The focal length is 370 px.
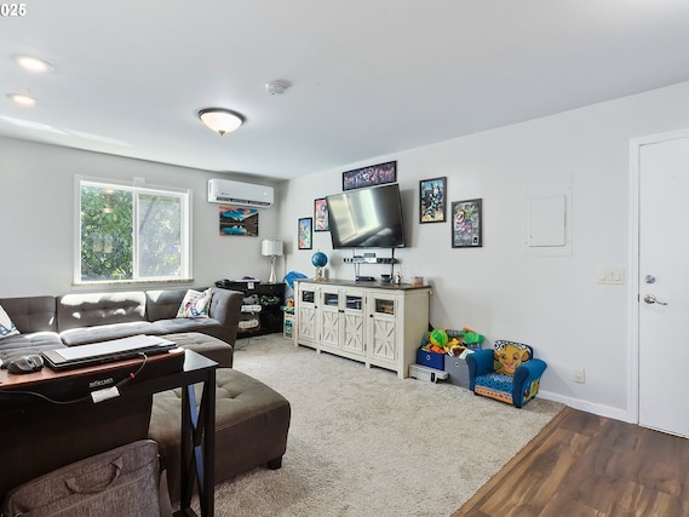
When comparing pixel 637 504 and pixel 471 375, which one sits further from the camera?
pixel 471 375

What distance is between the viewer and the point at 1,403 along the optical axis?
1.08 meters

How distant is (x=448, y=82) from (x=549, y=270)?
174 cm

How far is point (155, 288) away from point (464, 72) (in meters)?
4.43

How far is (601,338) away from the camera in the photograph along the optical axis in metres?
2.81

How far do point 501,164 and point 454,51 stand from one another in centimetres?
153

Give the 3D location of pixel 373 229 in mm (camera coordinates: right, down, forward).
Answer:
(345, -339, 4376)

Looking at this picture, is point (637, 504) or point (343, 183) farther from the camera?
point (343, 183)

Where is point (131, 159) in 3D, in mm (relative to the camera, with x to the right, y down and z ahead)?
(-2642, -1233, 4770)

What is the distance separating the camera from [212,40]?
2.11 meters

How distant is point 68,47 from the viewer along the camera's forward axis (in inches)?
86.9

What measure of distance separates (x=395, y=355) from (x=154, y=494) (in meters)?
2.58

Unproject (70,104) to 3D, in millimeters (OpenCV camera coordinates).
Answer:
(-2154, -1212, 3047)

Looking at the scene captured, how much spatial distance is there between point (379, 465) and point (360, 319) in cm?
201

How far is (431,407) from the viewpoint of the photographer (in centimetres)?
294

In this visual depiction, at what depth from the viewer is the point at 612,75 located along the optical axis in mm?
2391

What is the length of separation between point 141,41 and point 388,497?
2766 mm

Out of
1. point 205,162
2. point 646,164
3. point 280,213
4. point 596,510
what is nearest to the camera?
point 596,510

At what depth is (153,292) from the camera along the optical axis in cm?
461

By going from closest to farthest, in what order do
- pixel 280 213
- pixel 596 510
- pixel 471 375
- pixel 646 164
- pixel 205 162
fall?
pixel 596 510 < pixel 646 164 < pixel 471 375 < pixel 205 162 < pixel 280 213

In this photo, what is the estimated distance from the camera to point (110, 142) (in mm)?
4063

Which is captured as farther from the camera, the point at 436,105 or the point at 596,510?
the point at 436,105

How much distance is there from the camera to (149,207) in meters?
5.00
